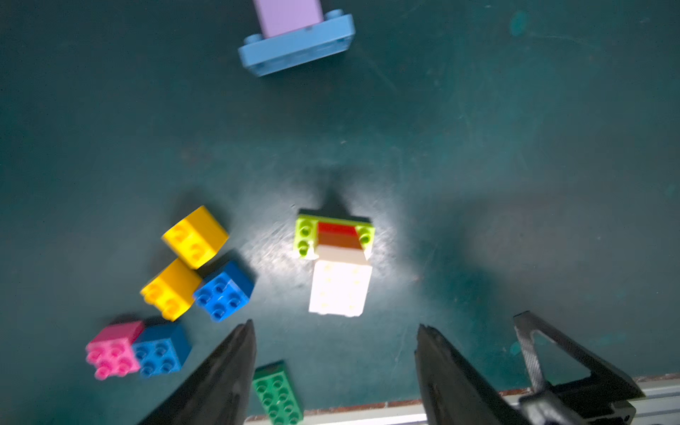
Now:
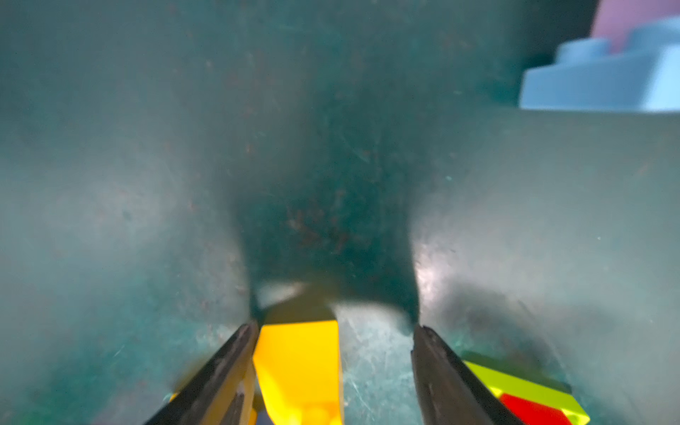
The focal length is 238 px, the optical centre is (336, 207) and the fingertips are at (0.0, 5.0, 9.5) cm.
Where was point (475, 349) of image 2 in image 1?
[307, 206]
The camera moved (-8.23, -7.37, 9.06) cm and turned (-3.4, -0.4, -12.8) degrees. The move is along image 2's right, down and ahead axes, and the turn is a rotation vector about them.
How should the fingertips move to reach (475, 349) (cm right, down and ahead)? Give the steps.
Match in image 1: (307, 206)
Lens distortion: small
Corrected for the turn = (307, 206) rotated by (3.4, 0.4, 12.8) degrees = (311, 186)
Disparity in x = 311 − 475 = -164 px
Pixels from centre = 311 − 336 = -25 px
Depth = (focal length × move right − pixels from centre × move ahead) ÷ disparity = (238 × (-8.23) − (-25) × 9.06) ÷ (-164) = (-1958.74 − (-226.5)) ÷ (-164) = -1732.24 ÷ (-164) = 10.6 cm
Right of the camera ≈ 6.3 cm
Down from the camera ≈ 6.0 cm
Offset = (right, down, depth) − fingertips = (6.3, 6.0, 10.6) − (0.0, 5.0, 9.5) = (6.3, 1.0, 1.1) cm
Between the fingers? no
